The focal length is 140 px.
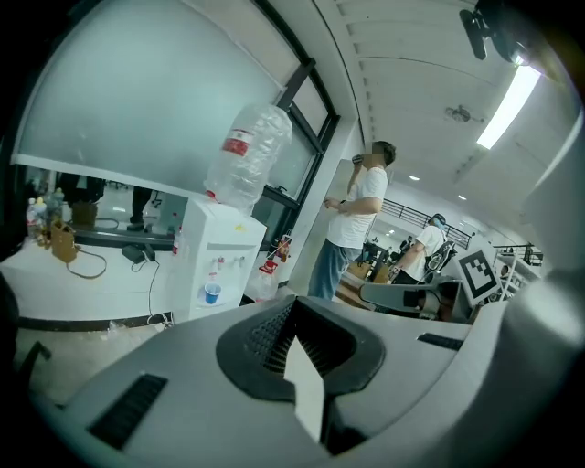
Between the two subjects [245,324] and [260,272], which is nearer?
[245,324]

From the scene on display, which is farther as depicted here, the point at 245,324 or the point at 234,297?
the point at 234,297

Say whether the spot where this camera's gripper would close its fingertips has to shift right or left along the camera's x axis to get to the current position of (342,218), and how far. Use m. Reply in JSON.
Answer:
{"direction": "right", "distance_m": 0.343}

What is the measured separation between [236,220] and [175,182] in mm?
692

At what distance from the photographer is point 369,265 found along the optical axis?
2.59 meters

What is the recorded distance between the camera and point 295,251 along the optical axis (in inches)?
72.67

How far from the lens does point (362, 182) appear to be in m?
0.86

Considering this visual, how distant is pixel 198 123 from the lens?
678 mm

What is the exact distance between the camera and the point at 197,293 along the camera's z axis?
49.1 centimetres

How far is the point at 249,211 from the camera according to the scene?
602 millimetres

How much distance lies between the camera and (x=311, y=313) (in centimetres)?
8.8

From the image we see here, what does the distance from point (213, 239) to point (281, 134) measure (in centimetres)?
50.5

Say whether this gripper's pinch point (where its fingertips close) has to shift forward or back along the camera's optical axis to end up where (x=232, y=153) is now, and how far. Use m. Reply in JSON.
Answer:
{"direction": "forward", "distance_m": 0.358}

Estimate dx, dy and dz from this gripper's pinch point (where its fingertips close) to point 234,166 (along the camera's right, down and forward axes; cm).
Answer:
(-23.6, -30.7, 37.1)

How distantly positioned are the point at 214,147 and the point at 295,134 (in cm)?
92.4

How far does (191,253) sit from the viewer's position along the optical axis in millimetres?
469

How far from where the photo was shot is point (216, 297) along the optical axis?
52.7cm

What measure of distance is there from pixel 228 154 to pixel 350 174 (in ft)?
5.10

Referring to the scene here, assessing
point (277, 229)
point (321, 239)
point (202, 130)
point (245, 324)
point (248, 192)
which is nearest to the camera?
point (245, 324)

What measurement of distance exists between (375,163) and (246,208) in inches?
39.45

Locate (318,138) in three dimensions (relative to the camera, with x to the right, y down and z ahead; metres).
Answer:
(0.363, -1.370, 1.770)

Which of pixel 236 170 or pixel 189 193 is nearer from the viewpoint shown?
pixel 236 170

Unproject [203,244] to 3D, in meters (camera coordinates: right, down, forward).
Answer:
(-0.318, 0.043, 0.436)

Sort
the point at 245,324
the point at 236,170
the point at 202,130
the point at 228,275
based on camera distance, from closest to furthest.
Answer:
the point at 245,324, the point at 236,170, the point at 228,275, the point at 202,130

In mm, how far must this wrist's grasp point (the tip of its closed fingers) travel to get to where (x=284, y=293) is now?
1733

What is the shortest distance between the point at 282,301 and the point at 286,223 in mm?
1867

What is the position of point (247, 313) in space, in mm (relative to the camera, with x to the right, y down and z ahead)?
(-30, 52, 79)
